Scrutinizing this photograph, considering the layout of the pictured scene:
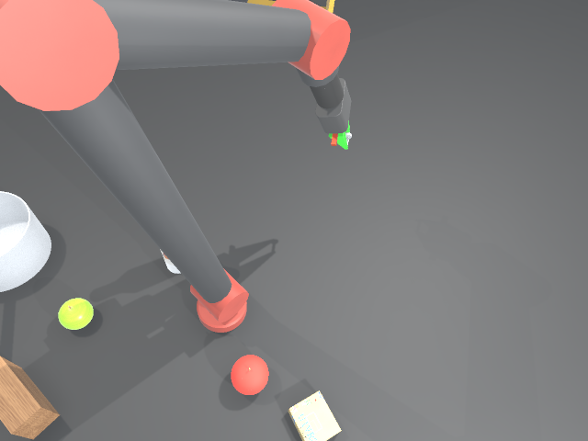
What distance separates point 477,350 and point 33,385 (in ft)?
3.007

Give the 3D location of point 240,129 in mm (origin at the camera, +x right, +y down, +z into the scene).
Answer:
(-168, -286, 1227)

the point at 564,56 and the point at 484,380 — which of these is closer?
the point at 484,380

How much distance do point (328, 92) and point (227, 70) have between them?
89.1 centimetres

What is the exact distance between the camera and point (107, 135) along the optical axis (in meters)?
0.337

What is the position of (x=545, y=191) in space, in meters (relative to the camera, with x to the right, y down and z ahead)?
(0.751, -0.086, 1.171)

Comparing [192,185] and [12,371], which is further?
[192,185]

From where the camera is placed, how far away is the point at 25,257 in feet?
2.783

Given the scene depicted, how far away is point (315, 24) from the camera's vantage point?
0.495 metres

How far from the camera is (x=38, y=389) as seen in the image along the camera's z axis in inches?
29.85

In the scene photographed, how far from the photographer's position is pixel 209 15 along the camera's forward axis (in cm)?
36.2

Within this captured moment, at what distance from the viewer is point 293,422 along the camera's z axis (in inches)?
29.90

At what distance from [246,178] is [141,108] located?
445 millimetres

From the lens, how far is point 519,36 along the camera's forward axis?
66.60 inches

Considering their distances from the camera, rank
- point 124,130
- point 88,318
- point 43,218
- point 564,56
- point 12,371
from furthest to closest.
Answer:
point 564,56 → point 43,218 → point 88,318 → point 12,371 → point 124,130

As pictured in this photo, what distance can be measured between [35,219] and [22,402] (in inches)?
15.58

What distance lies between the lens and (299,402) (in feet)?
2.487

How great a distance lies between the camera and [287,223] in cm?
103.3

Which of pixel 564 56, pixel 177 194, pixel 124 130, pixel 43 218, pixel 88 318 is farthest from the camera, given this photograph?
pixel 564 56

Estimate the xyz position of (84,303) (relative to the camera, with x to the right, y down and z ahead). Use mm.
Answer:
(-436, 173, 817)

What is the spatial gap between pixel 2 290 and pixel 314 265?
2.310 feet

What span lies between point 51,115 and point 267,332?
2.159 feet

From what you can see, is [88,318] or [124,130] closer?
[124,130]
